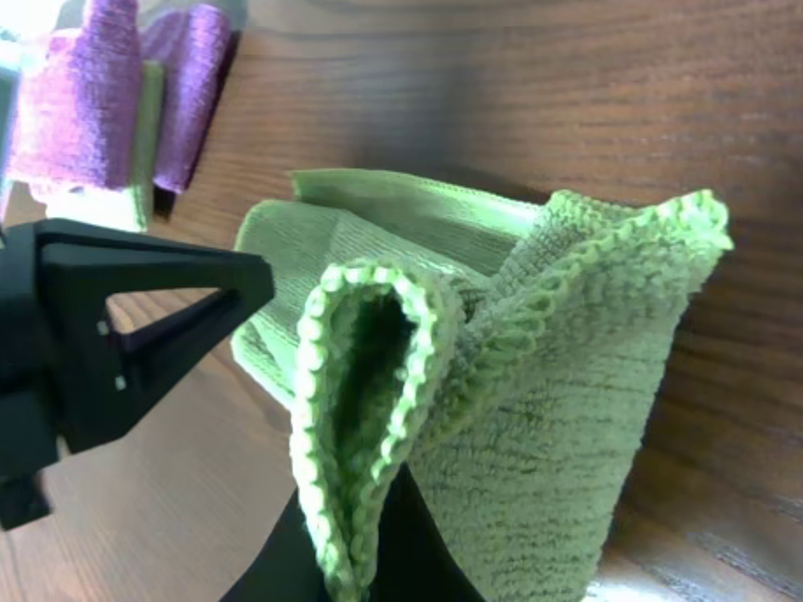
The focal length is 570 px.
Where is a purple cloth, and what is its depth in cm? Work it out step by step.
Position in the image: (79, 93)
Edges: (99, 186), (136, 9)
Size in pixels = √((136 - 99)² + (186 - 9)²) = 181 px
Physical size ≈ 11.6 cm
Distance from the camera = focal length · physical size / size in pixels = 570 · 11.6 / 181 = 36.5 cm
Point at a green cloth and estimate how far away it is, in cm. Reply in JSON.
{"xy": [425, 371], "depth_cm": 7.3}
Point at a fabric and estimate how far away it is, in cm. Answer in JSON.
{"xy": [99, 206], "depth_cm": 40.9}
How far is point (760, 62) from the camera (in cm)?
16.0
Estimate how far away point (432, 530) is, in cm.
6.8
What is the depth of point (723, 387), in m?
0.152
